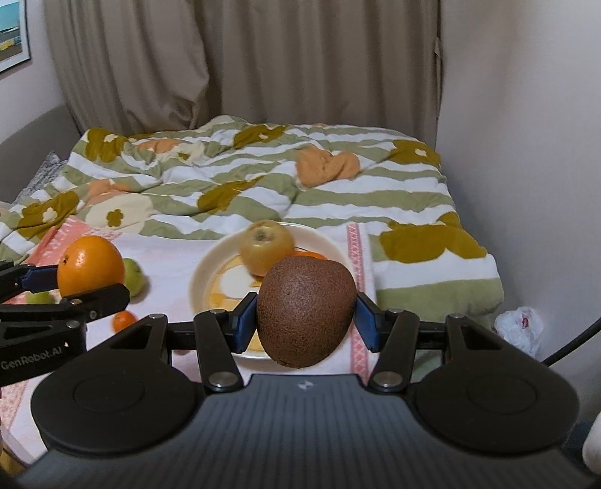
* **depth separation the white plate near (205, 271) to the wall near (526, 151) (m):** 0.200
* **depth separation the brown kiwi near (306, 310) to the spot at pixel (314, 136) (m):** 1.006
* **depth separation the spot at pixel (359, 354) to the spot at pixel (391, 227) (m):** 0.359
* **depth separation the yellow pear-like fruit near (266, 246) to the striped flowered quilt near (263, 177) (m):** 0.566
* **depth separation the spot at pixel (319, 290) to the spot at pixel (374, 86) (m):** 1.102
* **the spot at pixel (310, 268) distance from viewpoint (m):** 0.129
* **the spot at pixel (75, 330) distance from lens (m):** 0.091
